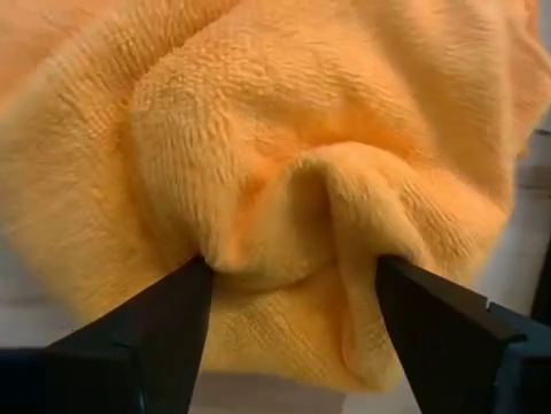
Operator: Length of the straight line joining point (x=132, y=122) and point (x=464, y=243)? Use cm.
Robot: I get 9.8 cm.
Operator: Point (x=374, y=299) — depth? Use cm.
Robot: 10.8 cm from the camera.
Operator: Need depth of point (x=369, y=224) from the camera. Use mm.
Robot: Estimated at 97 mm.
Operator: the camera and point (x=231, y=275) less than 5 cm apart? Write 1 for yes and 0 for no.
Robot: 0
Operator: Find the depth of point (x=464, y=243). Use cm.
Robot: About 11.1 cm from the camera.
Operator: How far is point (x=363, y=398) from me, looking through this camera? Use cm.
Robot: Around 16.3 cm.
